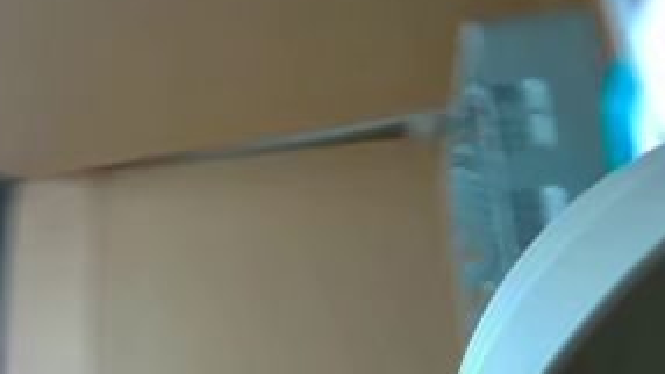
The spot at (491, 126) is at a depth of 63cm.
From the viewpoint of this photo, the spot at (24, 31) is 77cm away.
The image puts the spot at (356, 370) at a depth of 117cm.
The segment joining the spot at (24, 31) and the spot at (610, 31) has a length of 54cm.
